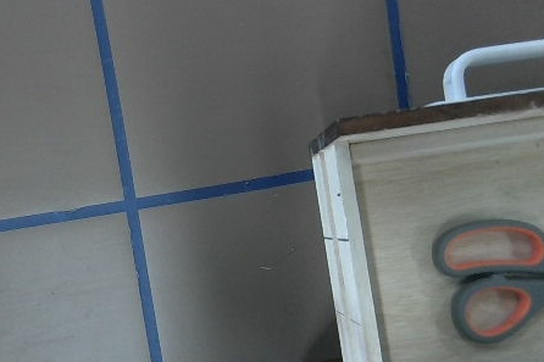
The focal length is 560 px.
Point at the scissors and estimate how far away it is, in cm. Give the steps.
Location: (515, 271)
Edges: (493, 220), (526, 321)
Apparent size = sqrt((526 - 493)^2 + (321 - 220)^2) = 106 px
Actual size: about 6.8 cm
Distance = focal length * actual size / apparent size = 560 * 6.8 / 106 = 35.9 cm
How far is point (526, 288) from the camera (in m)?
0.358
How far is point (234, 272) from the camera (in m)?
0.487
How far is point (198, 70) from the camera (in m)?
0.475
